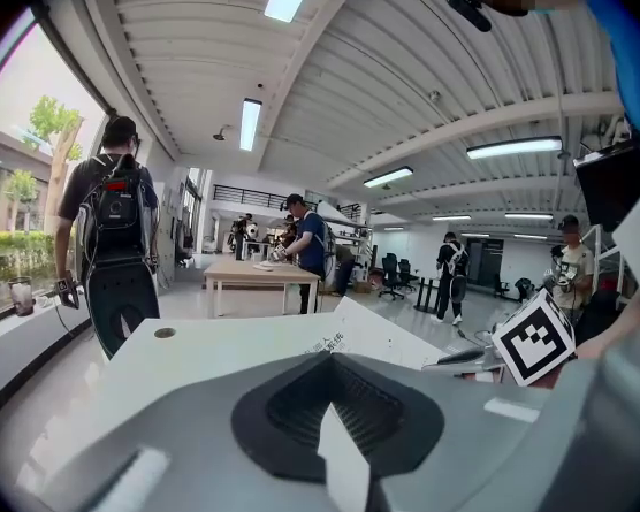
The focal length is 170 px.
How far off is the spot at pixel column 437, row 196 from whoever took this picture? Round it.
roughly 3.9 meters
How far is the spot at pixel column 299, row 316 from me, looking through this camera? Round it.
roughly 0.6 meters
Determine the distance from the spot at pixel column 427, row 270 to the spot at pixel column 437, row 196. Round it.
roughly 2.4 meters
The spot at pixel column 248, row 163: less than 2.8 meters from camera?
no
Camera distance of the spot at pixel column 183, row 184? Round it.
roughly 4.2 meters
